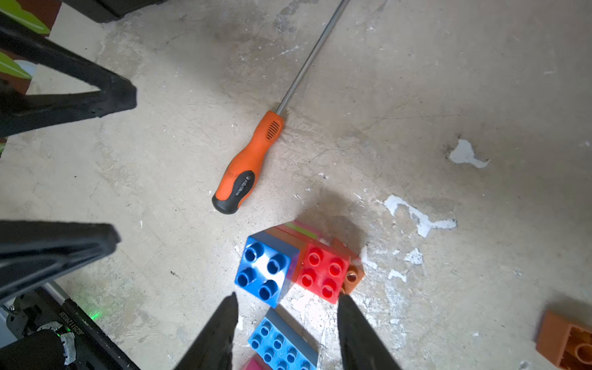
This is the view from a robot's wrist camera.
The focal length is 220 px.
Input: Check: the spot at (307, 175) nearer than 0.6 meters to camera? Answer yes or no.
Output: yes
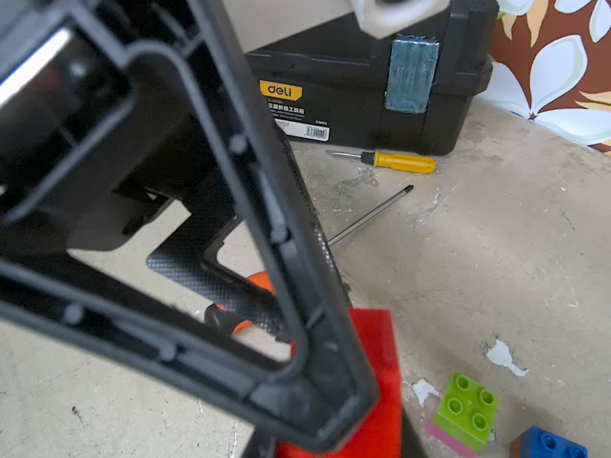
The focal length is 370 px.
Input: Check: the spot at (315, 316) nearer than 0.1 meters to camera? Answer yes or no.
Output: yes
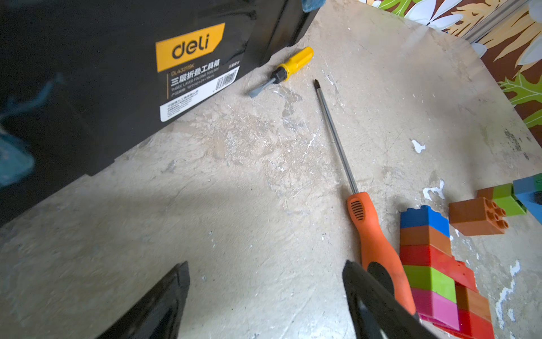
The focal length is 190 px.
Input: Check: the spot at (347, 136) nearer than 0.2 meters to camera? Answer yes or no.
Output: no
